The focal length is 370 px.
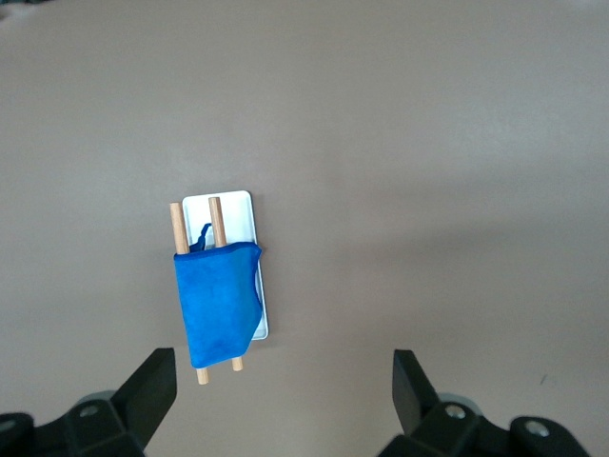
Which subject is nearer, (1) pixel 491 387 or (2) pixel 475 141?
(2) pixel 475 141

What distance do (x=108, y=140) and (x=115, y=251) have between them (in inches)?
6.87

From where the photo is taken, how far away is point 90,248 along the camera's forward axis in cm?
58.8

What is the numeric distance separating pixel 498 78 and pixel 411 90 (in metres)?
0.128

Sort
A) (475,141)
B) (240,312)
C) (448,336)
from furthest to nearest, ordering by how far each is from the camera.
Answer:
(448,336) > (475,141) > (240,312)

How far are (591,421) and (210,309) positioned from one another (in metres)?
0.644

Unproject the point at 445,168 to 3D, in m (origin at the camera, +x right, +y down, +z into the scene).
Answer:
(0.210, -0.098, 0.559)

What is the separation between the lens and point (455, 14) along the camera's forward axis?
530mm

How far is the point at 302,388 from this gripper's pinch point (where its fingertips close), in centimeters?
48.8

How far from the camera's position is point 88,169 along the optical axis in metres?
0.572

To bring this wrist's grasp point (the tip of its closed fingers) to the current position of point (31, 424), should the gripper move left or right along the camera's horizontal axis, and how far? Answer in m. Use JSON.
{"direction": "left", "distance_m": 0.071}

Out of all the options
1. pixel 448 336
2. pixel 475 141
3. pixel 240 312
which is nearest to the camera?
pixel 240 312

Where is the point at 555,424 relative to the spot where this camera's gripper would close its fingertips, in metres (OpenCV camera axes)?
(0.076, -0.012, -0.068)

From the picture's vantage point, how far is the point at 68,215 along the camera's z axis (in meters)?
0.582

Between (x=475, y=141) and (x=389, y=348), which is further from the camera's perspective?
(x=389, y=348)

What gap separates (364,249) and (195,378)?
1.160ft

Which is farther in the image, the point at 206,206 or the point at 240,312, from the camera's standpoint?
the point at 206,206

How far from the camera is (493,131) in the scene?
550 mm

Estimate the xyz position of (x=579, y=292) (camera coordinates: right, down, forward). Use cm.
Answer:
(43.2, 9.5, 57.9)

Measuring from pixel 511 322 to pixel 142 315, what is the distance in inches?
23.56

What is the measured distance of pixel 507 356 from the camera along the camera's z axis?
1.953 feet

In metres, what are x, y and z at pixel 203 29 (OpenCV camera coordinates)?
(-0.154, -0.301, 0.541)

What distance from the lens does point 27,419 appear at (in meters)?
0.102

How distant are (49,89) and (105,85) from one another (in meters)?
0.086

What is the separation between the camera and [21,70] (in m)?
0.554

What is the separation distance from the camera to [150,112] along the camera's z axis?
0.559m

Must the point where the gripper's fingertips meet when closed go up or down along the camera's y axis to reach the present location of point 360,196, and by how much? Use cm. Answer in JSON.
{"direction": "up", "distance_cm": 11.8}
